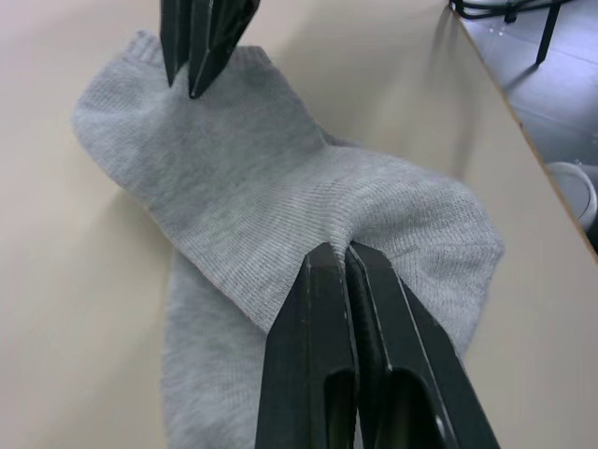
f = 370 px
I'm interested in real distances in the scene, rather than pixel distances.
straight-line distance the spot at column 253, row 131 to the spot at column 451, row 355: 11 centimetres
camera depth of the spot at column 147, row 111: 13 centimetres
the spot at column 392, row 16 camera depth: 26 centimetres
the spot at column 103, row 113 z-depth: 14 centimetres
